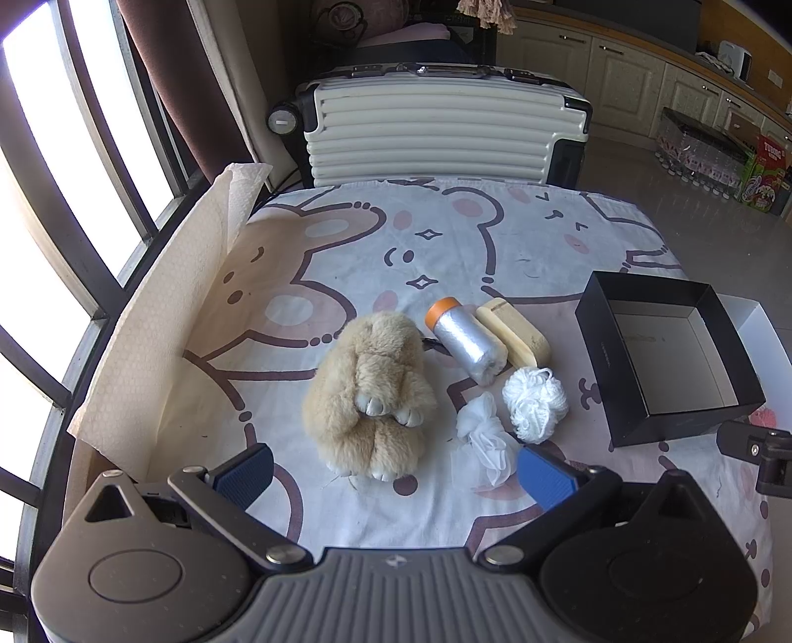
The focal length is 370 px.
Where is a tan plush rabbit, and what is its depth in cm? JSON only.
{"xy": [367, 402], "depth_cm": 28.6}
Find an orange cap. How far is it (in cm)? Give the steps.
Pixel: (441, 306)
Edge pixels: (426, 324), (454, 297)
Size in pixels = sqrt((454 - 426)^2 + (324 - 297)^2) = 39 px
True size: about 4.1 cm
Depth = focal length * true size / size in pixels = 370 * 4.1 / 39 = 38.9 cm
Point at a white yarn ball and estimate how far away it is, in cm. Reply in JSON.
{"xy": [534, 398], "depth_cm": 30.9}
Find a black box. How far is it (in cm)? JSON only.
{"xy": [672, 365], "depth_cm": 36.4}
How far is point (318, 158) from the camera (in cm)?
56.4
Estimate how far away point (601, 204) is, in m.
0.550
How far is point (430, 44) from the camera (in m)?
0.549
